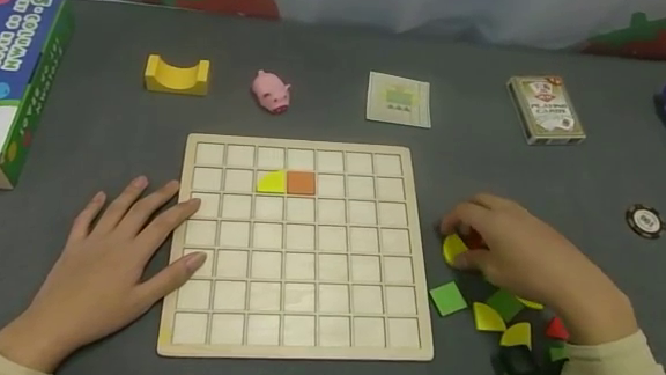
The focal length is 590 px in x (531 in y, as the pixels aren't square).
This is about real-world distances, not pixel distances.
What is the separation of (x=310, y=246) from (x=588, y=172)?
1.041ft

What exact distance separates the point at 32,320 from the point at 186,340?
117mm

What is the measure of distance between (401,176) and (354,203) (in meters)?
0.06

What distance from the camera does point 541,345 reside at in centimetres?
52.8

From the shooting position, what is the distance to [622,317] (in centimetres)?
44.3

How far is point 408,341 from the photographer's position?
1.705ft

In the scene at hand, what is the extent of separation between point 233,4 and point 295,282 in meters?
0.36

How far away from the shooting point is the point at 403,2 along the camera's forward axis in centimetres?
67.8

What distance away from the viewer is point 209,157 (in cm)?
56.7

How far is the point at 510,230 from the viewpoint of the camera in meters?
0.49

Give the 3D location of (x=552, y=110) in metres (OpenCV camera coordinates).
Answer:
(0.239, -0.094, 0.649)

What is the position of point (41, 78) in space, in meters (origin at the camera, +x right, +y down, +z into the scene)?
(-0.276, -0.114, 0.542)

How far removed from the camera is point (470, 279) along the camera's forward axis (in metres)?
0.55

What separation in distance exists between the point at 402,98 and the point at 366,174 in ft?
0.38

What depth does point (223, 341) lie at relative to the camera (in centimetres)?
49.6

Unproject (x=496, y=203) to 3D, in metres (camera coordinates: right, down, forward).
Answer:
(0.140, 0.014, 0.524)

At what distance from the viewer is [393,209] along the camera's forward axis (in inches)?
22.61
